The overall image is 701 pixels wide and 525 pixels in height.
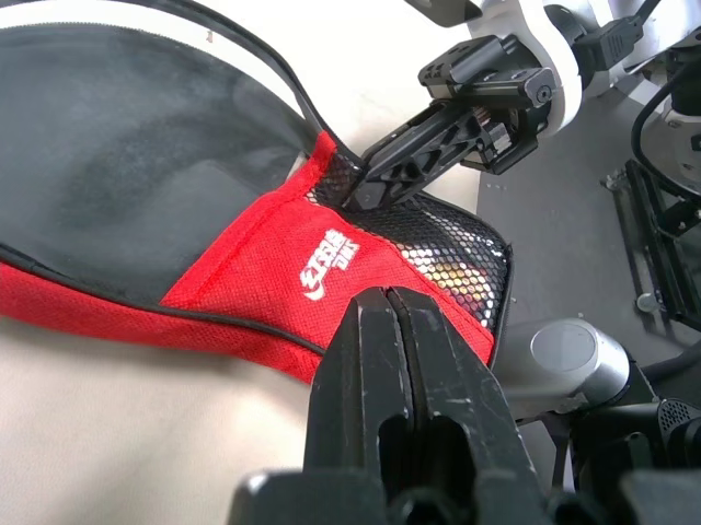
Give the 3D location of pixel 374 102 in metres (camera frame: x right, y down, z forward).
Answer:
(0.016, -0.113, 0.295)

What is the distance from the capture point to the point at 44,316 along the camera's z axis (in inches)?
5.34

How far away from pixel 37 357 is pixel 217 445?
6.4 cm

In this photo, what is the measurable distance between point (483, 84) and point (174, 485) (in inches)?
7.24

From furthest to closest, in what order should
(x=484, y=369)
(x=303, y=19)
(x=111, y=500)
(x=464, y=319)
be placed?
(x=303, y=19) → (x=464, y=319) → (x=111, y=500) → (x=484, y=369)

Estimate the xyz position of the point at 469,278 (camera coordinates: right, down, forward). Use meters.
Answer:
(0.049, 0.005, 0.180)

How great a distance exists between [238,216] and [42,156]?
7.8 cm

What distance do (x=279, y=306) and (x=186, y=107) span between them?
0.110 metres

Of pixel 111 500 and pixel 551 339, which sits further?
pixel 551 339

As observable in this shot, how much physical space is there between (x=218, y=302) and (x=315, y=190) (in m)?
0.075

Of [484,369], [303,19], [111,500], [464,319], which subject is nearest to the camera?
[484,369]

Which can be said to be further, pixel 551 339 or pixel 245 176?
pixel 551 339

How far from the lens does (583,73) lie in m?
0.193

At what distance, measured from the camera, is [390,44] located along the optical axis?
0.355 m

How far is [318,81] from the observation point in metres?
0.286

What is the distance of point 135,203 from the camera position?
166 millimetres

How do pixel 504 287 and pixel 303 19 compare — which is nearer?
pixel 504 287

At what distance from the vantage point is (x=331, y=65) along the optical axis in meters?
0.306

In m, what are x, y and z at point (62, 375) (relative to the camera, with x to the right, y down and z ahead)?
(-0.091, 0.035, 0.136)

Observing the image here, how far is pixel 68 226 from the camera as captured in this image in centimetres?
15.2

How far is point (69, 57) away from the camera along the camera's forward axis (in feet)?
0.645

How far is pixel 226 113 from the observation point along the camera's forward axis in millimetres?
211
